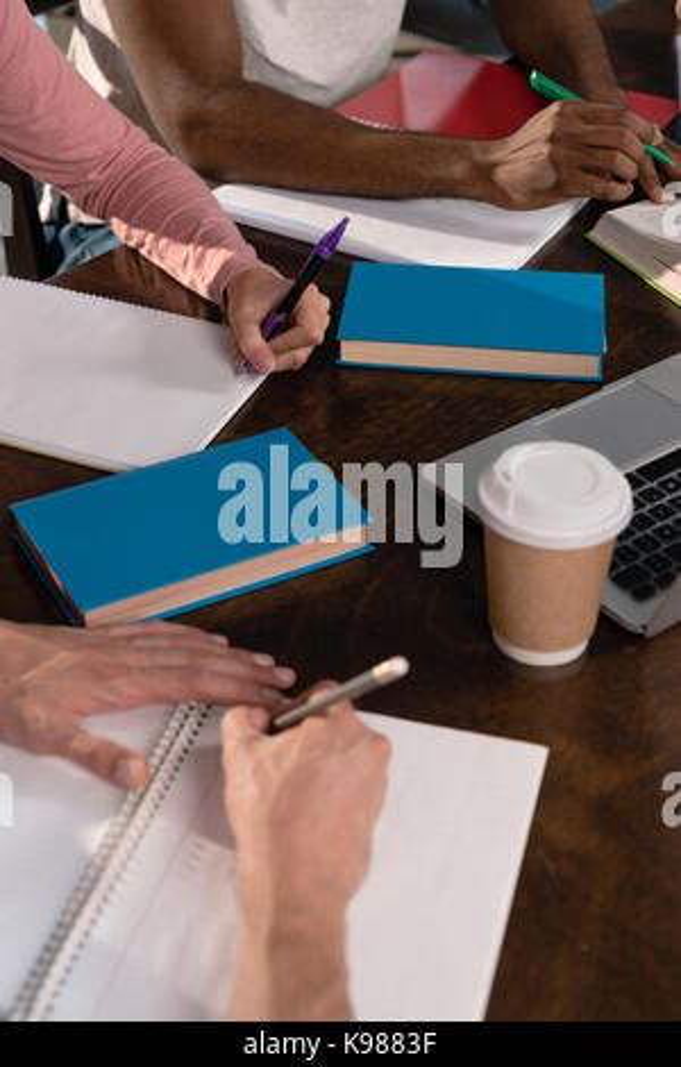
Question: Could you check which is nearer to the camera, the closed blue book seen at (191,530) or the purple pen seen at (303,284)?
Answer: closed blue book

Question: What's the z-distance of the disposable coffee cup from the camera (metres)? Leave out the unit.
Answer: 0.863

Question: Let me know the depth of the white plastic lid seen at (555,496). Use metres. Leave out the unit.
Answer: 0.867

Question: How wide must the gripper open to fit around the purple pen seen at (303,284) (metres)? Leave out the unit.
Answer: 0.009

